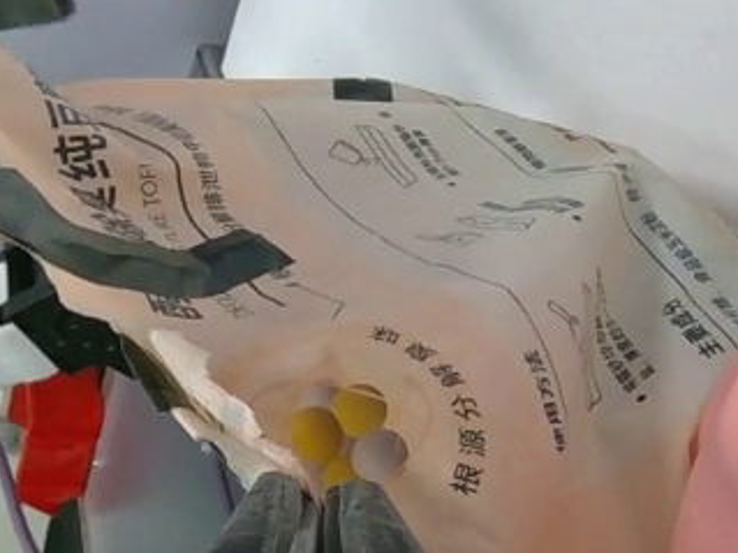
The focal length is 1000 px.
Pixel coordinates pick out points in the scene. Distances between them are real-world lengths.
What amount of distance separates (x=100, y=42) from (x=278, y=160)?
0.61m

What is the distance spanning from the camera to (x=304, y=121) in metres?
0.24

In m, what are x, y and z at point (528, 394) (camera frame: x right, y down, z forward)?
(0.028, 0.021, 0.177)

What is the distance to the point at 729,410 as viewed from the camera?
147mm

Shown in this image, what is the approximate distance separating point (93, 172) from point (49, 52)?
2.038ft

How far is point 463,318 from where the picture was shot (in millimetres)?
182

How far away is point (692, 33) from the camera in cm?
31.4

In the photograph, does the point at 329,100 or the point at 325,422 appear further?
the point at 329,100

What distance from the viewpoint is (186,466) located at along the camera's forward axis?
2.517ft

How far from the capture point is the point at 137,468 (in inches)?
36.22

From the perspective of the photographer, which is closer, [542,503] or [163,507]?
[542,503]

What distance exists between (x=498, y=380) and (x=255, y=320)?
0.04m

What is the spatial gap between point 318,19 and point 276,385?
46.6cm

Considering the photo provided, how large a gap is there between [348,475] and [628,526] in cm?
5.7

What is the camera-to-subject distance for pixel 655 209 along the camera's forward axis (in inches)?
9.13

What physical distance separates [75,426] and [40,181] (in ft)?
3.04

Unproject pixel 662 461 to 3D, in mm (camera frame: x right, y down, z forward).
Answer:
(57, 36, 193)

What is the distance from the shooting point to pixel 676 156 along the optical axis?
1.032 ft

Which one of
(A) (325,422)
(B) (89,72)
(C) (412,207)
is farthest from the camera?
(B) (89,72)

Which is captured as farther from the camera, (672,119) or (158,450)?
(158,450)

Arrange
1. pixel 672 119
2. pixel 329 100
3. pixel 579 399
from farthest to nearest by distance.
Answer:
1. pixel 672 119
2. pixel 329 100
3. pixel 579 399

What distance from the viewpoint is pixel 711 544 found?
147 millimetres

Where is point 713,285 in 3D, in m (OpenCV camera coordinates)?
(0.074, 0.002, 0.217)
